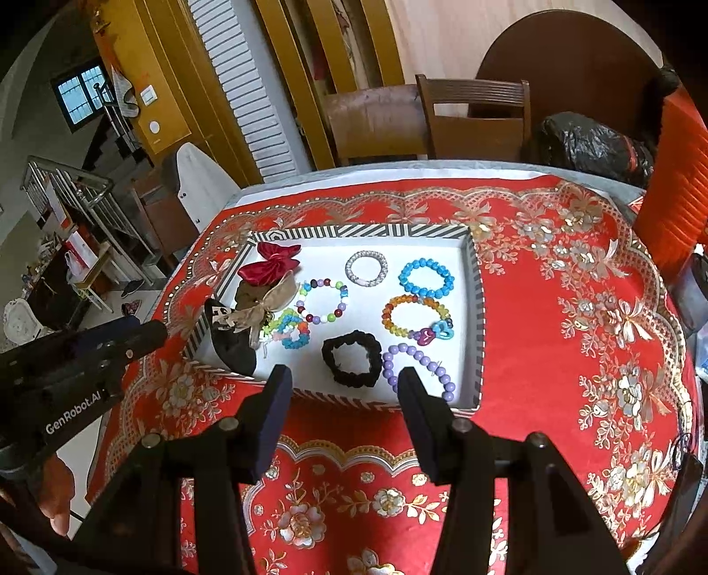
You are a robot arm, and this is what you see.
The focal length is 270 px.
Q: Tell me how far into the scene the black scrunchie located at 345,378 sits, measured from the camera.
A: 9.9 inches
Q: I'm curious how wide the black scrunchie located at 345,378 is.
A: 2.2 inches
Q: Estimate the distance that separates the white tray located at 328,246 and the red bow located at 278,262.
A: 3.1 inches
